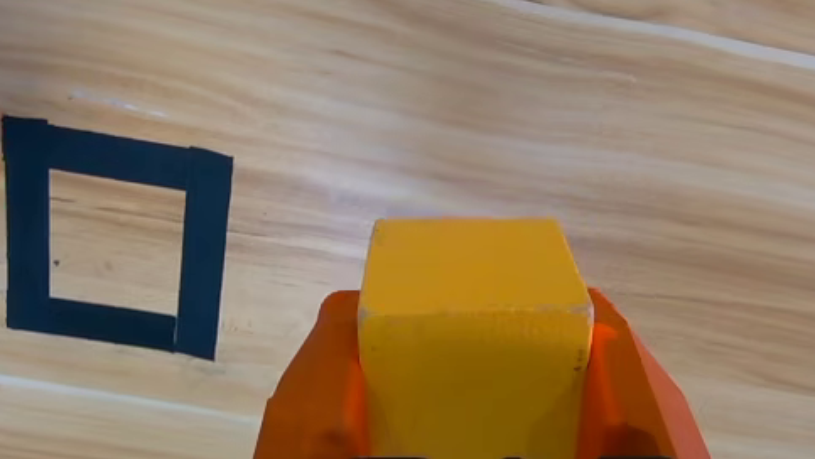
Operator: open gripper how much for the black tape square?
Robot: 10.1 cm
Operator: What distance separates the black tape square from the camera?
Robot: 29.3 cm
